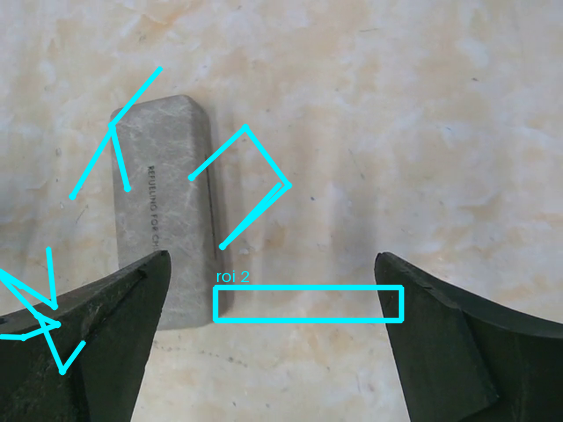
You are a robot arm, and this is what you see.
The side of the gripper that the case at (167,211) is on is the left.
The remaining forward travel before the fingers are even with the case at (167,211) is 7.0 cm.
